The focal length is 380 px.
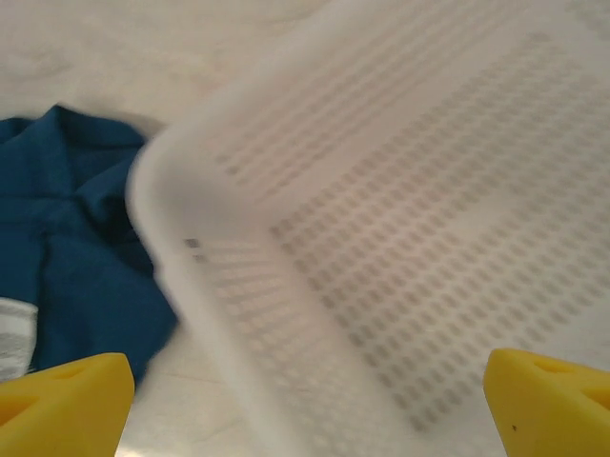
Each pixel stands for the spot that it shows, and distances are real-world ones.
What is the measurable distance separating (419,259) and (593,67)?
19.4cm

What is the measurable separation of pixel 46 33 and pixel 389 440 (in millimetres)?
457

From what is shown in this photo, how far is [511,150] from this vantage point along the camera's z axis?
271mm

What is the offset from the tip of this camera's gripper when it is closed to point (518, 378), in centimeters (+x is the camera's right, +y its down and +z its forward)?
(4.5, -0.3, -1.4)

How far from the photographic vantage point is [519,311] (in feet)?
0.815

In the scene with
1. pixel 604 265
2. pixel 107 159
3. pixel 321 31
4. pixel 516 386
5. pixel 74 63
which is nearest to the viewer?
pixel 516 386

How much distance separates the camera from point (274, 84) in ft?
0.665

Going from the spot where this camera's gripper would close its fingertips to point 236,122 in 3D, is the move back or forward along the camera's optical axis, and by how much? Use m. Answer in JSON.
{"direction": "forward", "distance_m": 0.121}

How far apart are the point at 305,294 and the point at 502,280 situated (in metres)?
0.136

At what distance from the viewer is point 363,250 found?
10.67 inches

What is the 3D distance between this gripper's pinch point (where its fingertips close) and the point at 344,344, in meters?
0.175

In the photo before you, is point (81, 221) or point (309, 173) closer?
point (81, 221)

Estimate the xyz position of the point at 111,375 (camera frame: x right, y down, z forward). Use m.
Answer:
(-0.043, 0.034, 0.085)

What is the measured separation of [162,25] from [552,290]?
0.382 m

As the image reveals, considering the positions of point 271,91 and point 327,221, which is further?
point 327,221

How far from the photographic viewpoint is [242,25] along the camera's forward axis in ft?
1.068

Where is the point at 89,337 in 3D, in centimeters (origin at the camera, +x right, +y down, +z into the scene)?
(-14.0, 7.1, 24.5)

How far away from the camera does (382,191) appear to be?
10.94 inches

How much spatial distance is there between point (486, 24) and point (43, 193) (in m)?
0.356

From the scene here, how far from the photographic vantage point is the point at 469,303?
254 millimetres

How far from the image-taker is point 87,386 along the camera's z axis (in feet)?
0.250

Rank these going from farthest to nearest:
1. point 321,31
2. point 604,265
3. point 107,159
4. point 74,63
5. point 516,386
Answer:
point 74,63 > point 107,159 > point 604,265 > point 321,31 > point 516,386

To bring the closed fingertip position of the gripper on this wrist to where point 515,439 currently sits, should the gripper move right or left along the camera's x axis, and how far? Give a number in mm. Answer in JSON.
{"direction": "right", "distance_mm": 46}

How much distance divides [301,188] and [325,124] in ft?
0.182

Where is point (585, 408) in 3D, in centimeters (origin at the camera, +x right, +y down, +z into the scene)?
(4.8, 3.0, 6.2)

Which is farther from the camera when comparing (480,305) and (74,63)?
(74,63)

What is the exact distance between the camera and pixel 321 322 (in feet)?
0.865
